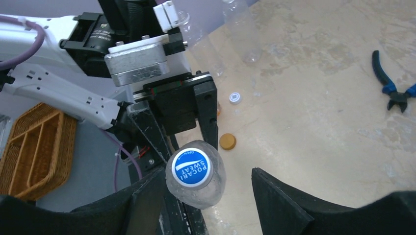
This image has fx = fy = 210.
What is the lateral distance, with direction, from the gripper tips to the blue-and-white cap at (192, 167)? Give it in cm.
left by 1.2 centimetres

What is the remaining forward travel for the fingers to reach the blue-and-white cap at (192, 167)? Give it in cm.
0.8 centimetres

